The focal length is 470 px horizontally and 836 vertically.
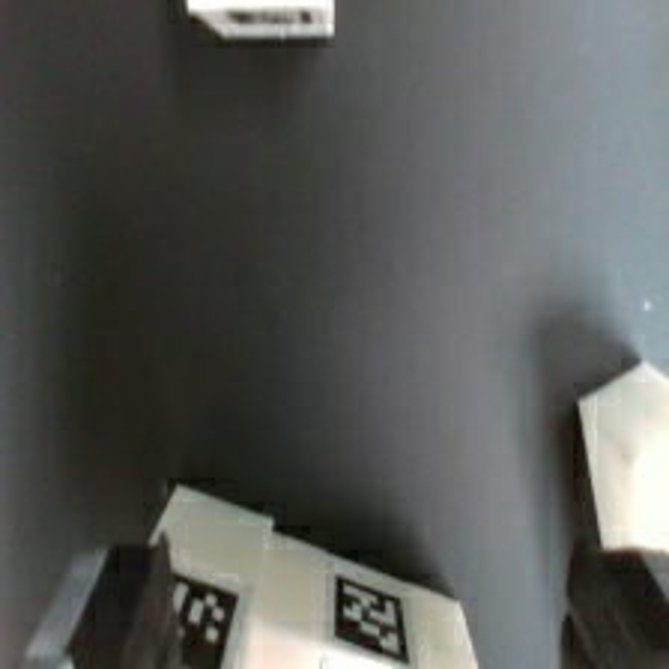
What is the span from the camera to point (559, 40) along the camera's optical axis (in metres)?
0.130

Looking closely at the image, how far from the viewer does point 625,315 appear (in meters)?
0.139

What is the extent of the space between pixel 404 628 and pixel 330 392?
46mm

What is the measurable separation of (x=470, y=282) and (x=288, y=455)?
62 mm

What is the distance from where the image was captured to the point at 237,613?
0.103m

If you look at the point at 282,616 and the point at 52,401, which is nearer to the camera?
the point at 282,616

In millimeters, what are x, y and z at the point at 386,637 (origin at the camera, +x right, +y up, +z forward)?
(11, -41, 111)

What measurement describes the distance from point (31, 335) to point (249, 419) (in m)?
0.067

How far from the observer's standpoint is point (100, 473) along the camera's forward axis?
0.484 feet

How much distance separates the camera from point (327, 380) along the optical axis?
0.143 meters

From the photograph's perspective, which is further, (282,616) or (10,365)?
(10,365)

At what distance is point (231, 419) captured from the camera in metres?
0.145

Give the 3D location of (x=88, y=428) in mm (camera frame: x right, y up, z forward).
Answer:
(-77, -17, 146)

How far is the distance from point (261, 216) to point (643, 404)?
10.9 cm

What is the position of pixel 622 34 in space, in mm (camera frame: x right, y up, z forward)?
(78, 45, 129)

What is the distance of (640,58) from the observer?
0.130m

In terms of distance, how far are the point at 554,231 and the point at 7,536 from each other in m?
0.177

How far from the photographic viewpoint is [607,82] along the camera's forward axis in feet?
0.430

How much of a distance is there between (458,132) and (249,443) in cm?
8.1

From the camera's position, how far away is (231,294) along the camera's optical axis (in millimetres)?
140

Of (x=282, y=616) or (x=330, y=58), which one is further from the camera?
(x=330, y=58)
